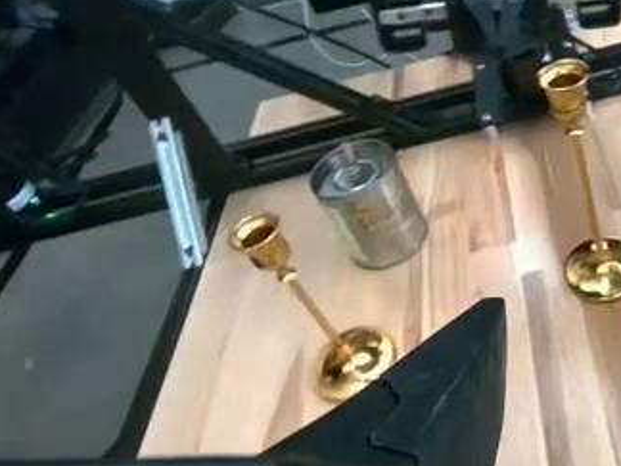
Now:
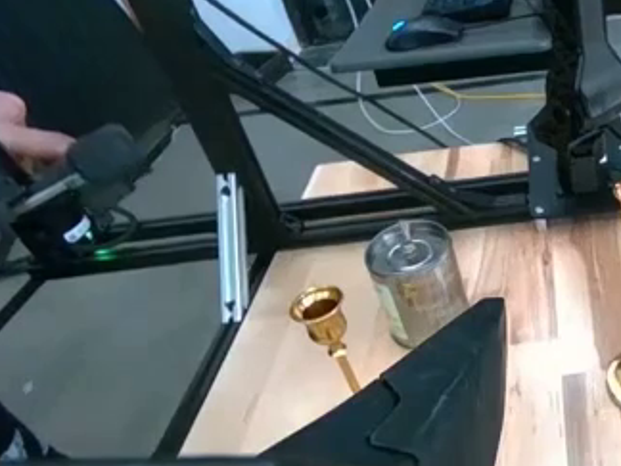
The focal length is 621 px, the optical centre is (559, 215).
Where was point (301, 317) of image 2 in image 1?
[241, 246]
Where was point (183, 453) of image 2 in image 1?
[162, 395]
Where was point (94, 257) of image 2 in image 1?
[43, 221]
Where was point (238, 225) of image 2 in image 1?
[182, 169]
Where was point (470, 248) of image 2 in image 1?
[422, 164]
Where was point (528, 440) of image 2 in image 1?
hidden
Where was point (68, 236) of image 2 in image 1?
[11, 205]
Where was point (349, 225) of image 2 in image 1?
[299, 157]
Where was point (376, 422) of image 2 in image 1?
on the gripper
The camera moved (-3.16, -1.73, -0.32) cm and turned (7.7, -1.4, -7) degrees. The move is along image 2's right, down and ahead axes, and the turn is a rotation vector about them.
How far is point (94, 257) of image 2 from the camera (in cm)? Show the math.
Same point in image 1: (43, 221)
Lens distortion: too large to triangulate
Estimated depth ~ 70.7 cm
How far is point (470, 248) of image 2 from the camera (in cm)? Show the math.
Same point in image 1: (422, 164)
Lens distortion: small
Without the rotation = (422, 164) rotated by (-7.7, 1.4, 7) degrees = (440, 232)
Disparity in x = 440 - 470 = -30 px
Pixels from centre = 440 - 559 = -119 px
Depth = (focal length * move right - pixels from centre * move ahead) / disparity = (621 * (-3.16) - (-119) * (-0.32)) / (-30) = (-1962.36 - 38.08) / (-30) = -2000.44 / (-30) = 66.7 cm
